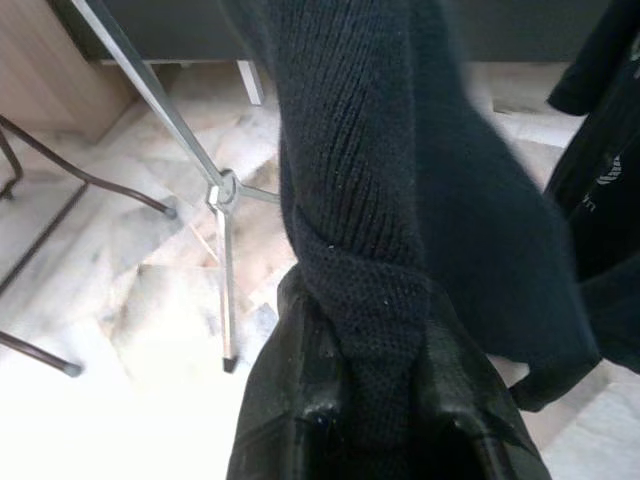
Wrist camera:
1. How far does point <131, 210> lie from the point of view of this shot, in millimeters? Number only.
1181
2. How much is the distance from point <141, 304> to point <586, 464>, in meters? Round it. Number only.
0.95
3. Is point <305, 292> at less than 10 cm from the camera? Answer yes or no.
yes
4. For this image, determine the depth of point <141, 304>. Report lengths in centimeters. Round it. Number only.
98
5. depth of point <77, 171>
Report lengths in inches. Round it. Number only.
41
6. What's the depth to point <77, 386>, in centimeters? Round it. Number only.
88
